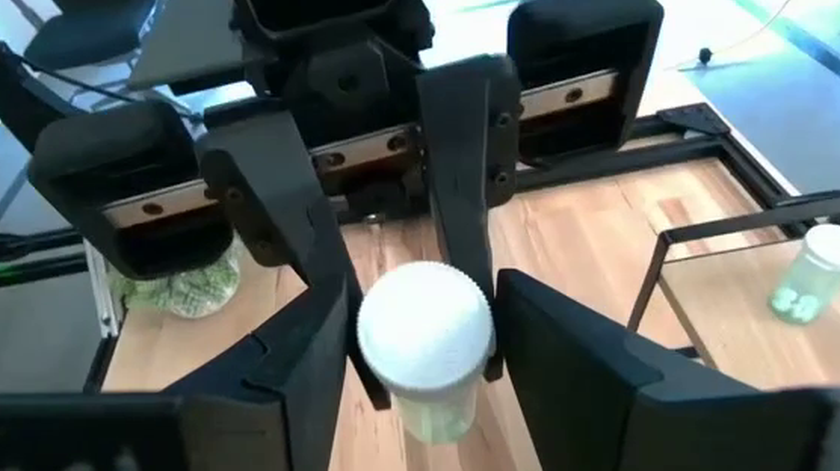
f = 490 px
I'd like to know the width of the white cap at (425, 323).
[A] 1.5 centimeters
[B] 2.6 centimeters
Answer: [B] 2.6 centimeters
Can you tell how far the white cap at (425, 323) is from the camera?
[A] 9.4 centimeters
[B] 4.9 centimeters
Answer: [A] 9.4 centimeters
